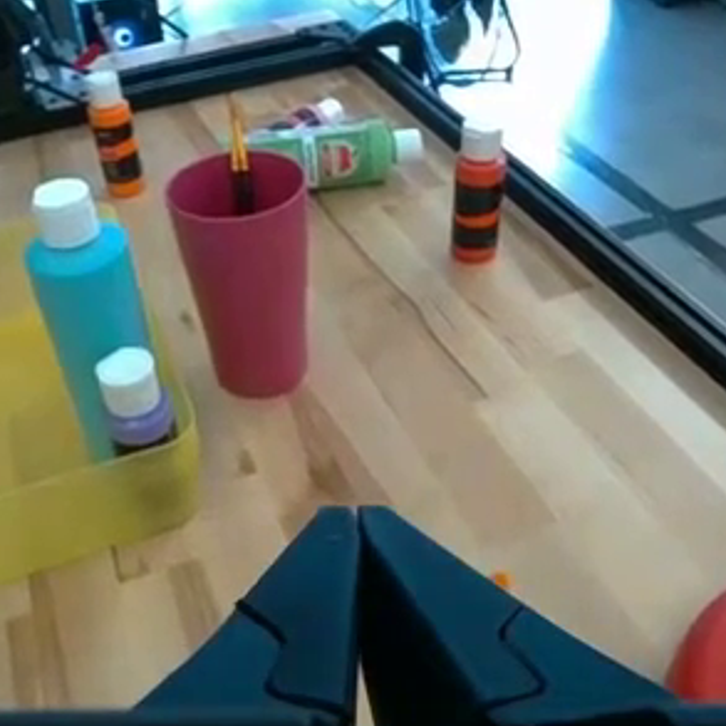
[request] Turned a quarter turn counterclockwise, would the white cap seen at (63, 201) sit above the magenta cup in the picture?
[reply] no
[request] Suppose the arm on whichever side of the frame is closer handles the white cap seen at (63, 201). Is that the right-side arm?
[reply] no
